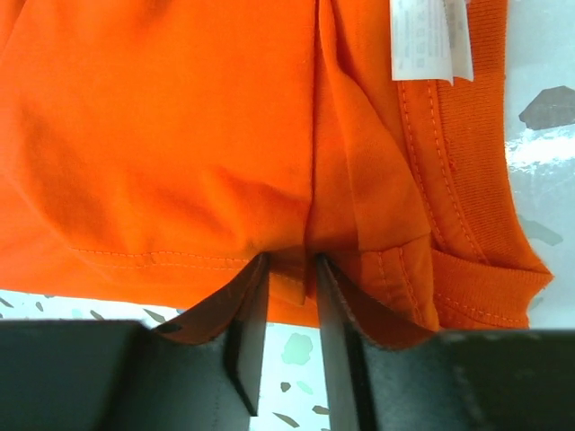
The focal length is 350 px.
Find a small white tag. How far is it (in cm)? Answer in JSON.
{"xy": [429, 30], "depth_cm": 9.6}
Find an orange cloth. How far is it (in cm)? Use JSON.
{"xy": [186, 138], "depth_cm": 14.4}
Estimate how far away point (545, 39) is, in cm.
9.6
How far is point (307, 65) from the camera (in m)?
0.12
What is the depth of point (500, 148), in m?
0.11
